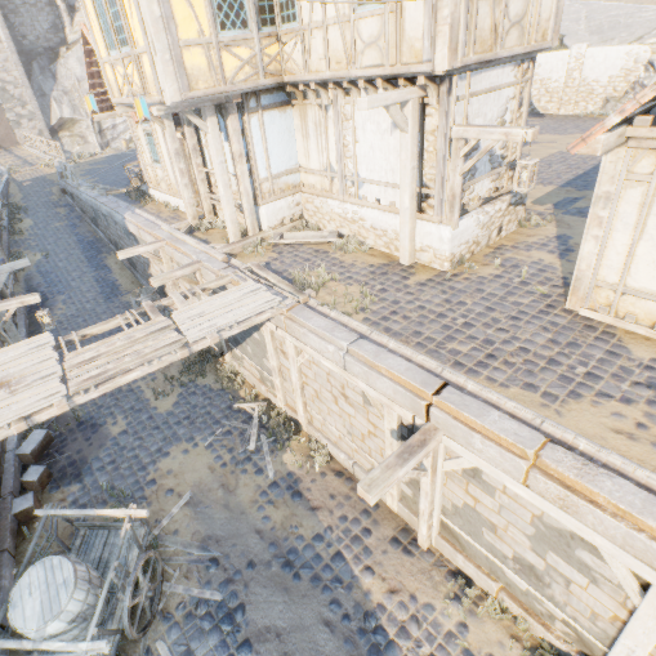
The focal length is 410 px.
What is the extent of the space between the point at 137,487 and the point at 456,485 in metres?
6.84

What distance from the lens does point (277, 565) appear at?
772cm

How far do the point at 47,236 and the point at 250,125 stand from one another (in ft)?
51.4

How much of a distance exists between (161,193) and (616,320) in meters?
15.5

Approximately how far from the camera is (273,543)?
317 inches

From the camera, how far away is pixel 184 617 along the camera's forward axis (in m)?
7.09

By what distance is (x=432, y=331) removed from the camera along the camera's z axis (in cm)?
762

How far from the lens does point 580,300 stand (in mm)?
7643

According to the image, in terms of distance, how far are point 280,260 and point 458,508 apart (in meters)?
6.79

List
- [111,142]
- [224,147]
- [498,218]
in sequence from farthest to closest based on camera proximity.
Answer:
[111,142] > [224,147] > [498,218]

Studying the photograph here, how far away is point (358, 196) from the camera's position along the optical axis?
34.9 ft

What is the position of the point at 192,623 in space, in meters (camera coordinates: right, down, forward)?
(-2.28, 4.89, 7.03)

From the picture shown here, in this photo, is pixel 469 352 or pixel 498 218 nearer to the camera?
pixel 469 352

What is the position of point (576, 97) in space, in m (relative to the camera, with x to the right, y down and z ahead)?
(13.02, -12.23, 22.13)

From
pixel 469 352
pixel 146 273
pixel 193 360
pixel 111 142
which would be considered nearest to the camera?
pixel 469 352

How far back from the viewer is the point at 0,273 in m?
11.8

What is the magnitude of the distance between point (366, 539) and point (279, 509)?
1.82 m

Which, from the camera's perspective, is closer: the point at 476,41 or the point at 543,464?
the point at 543,464

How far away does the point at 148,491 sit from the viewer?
29.8 ft

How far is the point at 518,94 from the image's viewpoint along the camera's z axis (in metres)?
9.13

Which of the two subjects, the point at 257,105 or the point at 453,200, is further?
the point at 257,105

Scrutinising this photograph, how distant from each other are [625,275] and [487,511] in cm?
428

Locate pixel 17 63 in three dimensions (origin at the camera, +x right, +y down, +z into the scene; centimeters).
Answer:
(-3000, -2550, 3602)
